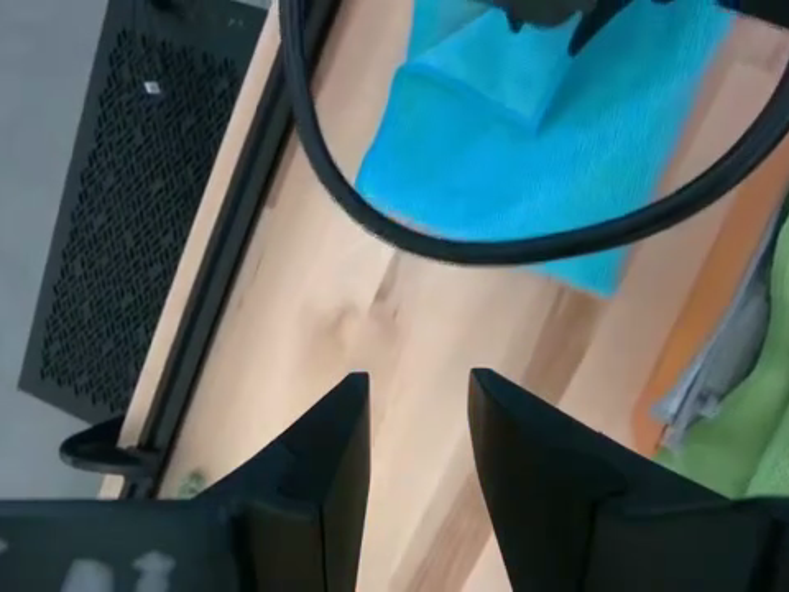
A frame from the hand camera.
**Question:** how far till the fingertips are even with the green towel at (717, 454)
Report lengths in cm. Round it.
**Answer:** I'd say 11 cm.

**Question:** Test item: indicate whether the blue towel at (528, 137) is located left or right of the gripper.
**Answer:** From what I can see, right.

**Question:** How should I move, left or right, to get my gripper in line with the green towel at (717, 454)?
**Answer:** The green towel at (717, 454)? right.

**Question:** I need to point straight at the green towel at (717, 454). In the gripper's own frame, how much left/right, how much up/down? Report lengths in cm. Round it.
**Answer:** Move 15 cm right and 9 cm down.

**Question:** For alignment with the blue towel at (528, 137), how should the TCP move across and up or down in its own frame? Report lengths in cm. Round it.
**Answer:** Go 8 cm right and 4 cm up.

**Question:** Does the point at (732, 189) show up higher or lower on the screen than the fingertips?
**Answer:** The point at (732, 189) is higher in the photo.

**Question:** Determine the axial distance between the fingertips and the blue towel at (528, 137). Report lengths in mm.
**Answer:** 220 mm.

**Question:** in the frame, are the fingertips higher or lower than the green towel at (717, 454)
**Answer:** The fingertips are higher in the frame.

